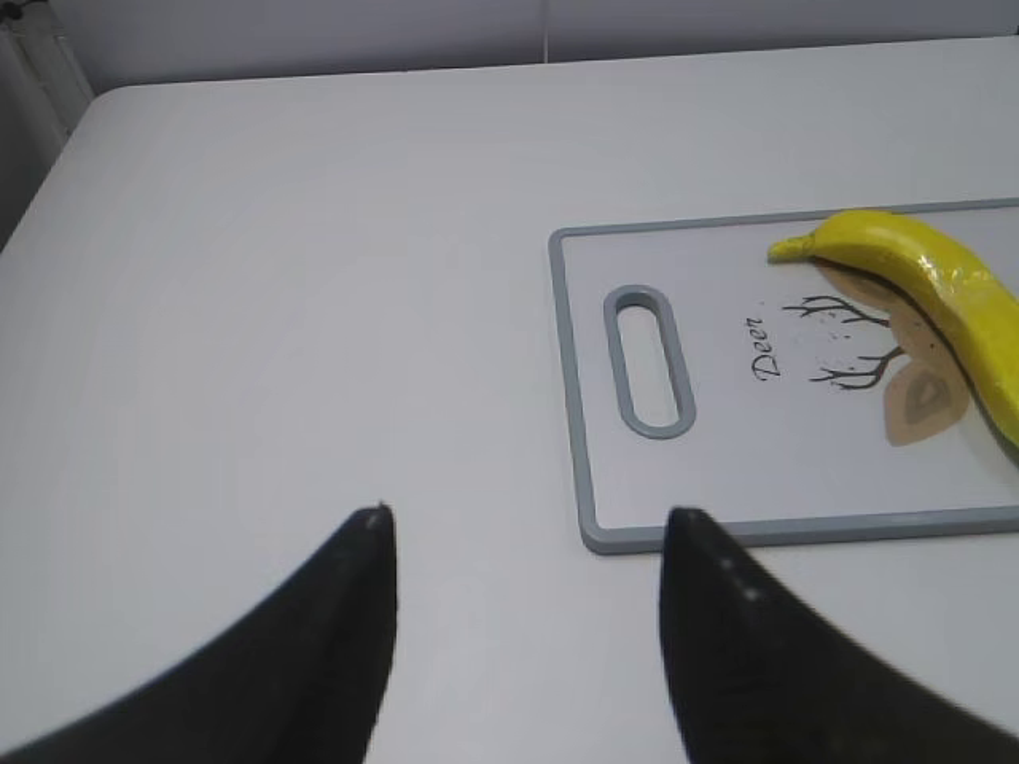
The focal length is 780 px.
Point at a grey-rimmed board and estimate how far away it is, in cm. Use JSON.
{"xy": [701, 287], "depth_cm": 48.0}
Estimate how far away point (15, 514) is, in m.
0.409
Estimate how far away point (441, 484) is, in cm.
40.4
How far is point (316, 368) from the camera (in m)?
0.461
